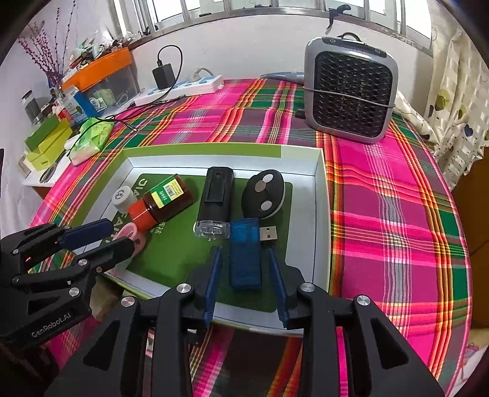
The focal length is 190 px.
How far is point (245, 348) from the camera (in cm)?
10.0
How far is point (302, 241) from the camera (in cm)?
14.1
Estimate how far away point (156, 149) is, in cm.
19.5
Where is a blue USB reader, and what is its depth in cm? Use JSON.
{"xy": [245, 258], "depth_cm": 12.3}
